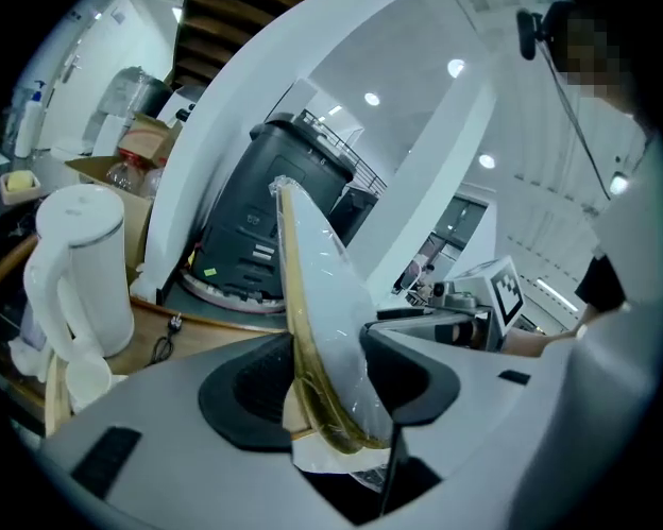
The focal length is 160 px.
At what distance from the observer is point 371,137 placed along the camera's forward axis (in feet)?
14.971

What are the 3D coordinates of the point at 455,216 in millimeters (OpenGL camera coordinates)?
(5068, 1955, -5438)

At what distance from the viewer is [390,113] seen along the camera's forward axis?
3.558 meters

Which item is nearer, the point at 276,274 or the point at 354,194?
the point at 276,274

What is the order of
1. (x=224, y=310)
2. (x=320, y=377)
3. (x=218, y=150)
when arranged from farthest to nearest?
(x=224, y=310) → (x=218, y=150) → (x=320, y=377)

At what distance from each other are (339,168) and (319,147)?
0.551 feet

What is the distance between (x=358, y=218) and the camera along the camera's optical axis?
1.062m

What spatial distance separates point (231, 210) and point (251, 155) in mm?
263

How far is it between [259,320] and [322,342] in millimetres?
981

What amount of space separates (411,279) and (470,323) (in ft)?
10.495

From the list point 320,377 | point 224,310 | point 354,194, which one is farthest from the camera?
point 354,194

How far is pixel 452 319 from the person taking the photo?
11.9cm

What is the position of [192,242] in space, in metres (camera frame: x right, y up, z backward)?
(-0.948, 0.144, -0.887)

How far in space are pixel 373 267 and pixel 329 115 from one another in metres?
6.239

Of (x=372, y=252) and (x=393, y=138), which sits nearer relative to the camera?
(x=372, y=252)

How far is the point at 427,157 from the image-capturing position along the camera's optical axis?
0.611 m

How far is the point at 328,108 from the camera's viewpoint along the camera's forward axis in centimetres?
405.8

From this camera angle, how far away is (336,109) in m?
4.089

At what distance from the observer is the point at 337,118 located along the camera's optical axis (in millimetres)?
4314

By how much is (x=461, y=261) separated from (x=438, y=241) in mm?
1457

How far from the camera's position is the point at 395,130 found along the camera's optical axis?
13.646ft

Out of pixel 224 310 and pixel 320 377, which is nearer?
pixel 320 377

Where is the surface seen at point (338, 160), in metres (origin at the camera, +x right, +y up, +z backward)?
(0.034, 0.500, -0.683)
